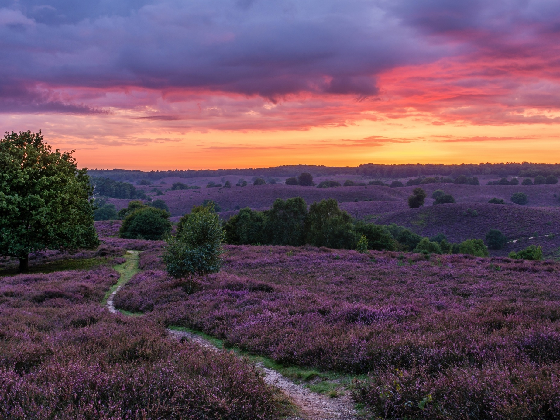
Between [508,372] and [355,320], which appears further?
[355,320]

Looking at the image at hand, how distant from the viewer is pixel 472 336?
7.62 m

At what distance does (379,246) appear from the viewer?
60.3 m

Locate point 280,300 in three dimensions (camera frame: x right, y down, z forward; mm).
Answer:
(50, 3628, 14743)

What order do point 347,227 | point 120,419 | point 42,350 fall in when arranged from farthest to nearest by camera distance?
point 347,227 → point 42,350 → point 120,419

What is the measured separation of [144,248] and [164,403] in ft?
134

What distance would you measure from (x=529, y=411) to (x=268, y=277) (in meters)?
19.9

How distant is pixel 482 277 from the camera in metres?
21.6

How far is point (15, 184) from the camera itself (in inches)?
1095

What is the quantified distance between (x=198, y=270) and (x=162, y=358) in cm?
1217

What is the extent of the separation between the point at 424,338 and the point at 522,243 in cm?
7711

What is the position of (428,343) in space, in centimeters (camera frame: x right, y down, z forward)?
(298, 267, 725)

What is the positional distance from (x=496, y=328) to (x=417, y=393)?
15.6ft

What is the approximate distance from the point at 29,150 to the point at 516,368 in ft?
110

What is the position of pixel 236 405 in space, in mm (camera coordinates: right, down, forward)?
(-612, 2786, 5259)

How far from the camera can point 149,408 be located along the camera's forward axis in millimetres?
4831

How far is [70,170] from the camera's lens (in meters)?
32.5

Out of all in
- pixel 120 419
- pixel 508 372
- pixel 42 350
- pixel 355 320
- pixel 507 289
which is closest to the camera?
pixel 120 419

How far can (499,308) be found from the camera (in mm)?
10827

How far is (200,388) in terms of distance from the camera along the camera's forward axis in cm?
544

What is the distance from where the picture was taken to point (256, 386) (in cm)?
578

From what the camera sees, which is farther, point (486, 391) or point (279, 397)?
point (279, 397)

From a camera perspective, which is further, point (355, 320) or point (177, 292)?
point (177, 292)
